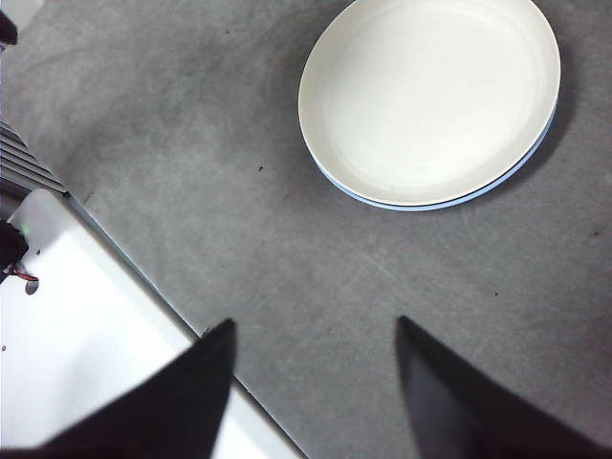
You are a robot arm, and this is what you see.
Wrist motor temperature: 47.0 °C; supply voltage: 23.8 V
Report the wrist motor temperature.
47.0 °C
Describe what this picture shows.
An oval white dish with a blue edge rests on a grey surface, with a white object at the lower left and blurry dark gripper fingers at the bottom.
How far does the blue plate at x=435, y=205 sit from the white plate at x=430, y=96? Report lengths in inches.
Around 4.1 in
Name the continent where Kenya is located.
Africa
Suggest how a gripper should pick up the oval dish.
Grip it gently by the rim
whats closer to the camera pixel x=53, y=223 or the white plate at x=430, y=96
The white plate at x=430, y=96
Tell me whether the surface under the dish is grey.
Yes, it is grey
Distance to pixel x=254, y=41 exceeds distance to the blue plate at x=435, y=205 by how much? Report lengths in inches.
Around 5.5 in
